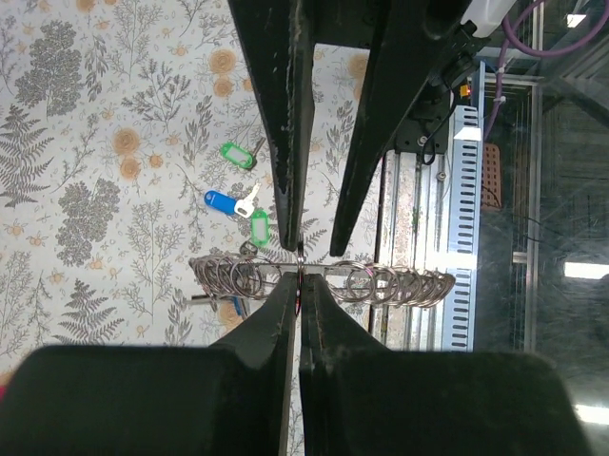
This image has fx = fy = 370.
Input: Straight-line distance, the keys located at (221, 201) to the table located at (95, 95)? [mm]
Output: 257 millimeters.
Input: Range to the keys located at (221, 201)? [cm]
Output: 50.2 centimeters.
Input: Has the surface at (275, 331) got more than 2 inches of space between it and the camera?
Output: Yes.
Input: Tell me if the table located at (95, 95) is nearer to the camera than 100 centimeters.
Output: Yes.
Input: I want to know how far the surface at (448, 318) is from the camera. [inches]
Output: 18.8 inches.
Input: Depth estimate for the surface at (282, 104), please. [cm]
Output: 9.6 centimeters.
